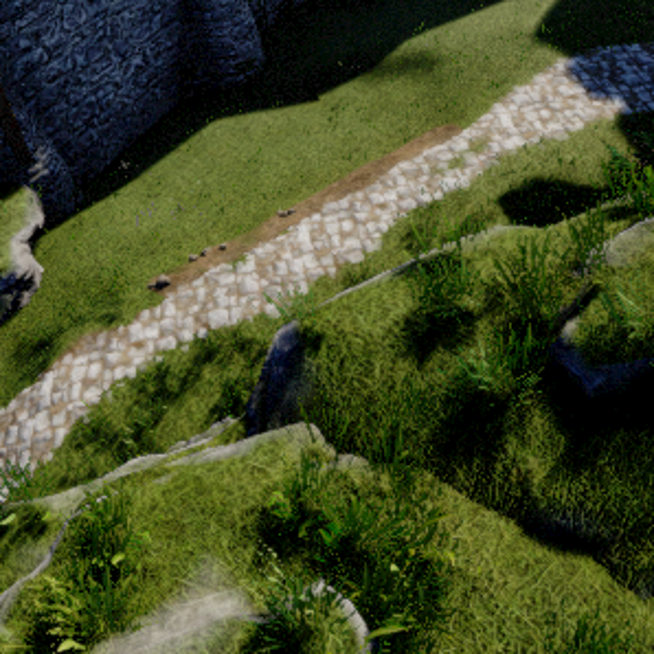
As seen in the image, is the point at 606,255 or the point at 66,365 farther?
the point at 66,365

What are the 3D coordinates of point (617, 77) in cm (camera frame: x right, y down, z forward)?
(736, -649, 1846)

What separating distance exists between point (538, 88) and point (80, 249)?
12.5 meters

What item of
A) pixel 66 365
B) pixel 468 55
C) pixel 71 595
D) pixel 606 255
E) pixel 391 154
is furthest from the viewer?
pixel 468 55

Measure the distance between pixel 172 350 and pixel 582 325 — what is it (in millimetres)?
8273

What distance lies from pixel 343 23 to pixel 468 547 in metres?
20.9

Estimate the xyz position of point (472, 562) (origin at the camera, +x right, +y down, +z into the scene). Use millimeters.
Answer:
(1239, 2031, 7225)

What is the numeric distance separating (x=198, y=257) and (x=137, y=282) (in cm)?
148

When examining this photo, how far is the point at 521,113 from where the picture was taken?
58.6 ft

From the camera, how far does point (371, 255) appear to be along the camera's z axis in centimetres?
1512

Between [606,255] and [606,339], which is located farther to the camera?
[606,255]

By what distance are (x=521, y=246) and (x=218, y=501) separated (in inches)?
177

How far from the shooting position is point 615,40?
63.8 feet

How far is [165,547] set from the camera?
276 inches

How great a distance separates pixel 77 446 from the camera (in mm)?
12668

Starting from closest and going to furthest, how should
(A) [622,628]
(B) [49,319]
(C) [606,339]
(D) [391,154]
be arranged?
(A) [622,628], (C) [606,339], (B) [49,319], (D) [391,154]

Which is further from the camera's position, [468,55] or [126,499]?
[468,55]

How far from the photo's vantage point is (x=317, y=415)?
26.4ft

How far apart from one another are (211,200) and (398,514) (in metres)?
12.5

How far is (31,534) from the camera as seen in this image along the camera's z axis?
27.7 ft

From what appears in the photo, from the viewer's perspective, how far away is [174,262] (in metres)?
15.9

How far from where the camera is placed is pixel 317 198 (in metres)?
16.9

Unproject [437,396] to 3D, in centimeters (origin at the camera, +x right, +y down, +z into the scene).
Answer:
(113, 66, 815)
